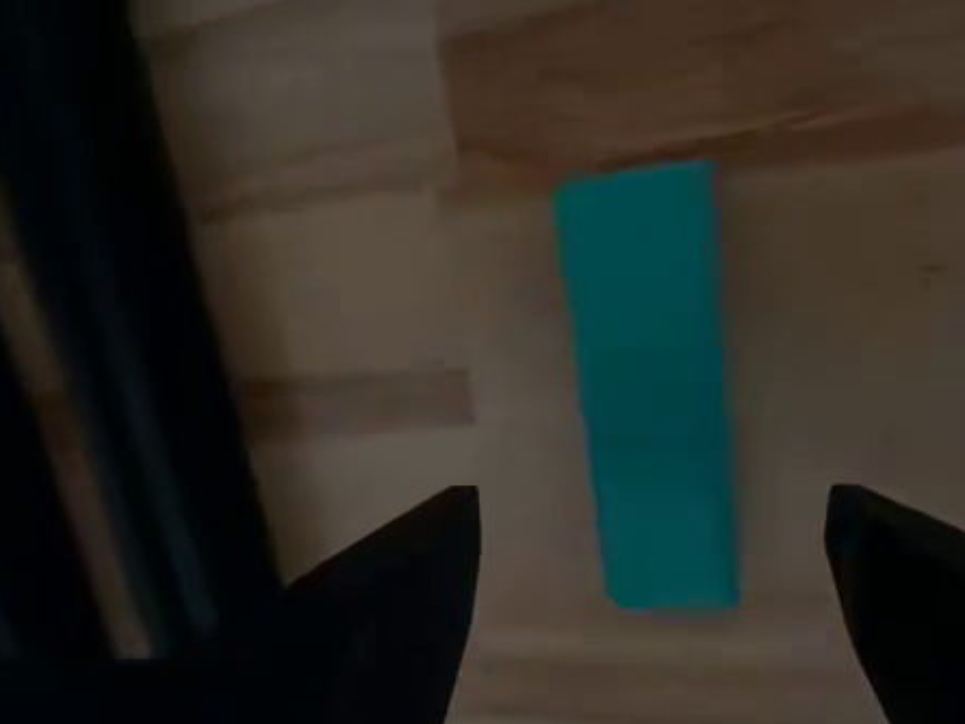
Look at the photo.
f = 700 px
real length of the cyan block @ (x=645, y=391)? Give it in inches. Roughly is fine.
3 inches

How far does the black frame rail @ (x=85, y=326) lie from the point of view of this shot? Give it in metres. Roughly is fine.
0.14 metres

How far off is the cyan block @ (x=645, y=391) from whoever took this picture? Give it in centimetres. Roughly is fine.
13 centimetres

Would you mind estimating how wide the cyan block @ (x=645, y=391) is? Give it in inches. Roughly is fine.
1 inch

